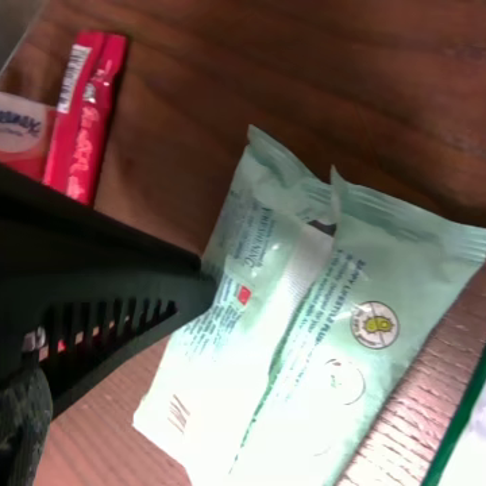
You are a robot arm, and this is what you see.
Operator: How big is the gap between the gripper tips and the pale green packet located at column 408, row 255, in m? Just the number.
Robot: 0.055
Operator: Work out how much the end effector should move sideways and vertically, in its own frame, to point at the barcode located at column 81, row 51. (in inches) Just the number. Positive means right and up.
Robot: -3.3, 2.6
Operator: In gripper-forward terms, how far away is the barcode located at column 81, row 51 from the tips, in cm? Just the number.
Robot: 14.8
